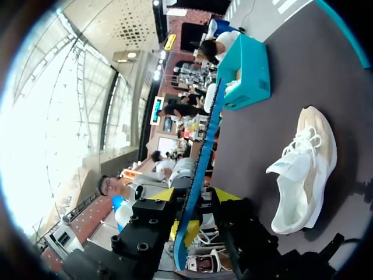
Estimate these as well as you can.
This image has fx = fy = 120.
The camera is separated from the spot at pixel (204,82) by 392 cm.
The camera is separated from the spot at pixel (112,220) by 229 cm.
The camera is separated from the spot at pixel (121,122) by 550 cm.
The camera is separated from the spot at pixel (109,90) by 451 cm.
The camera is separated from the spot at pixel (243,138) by 59 cm.
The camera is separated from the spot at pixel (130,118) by 585 cm.
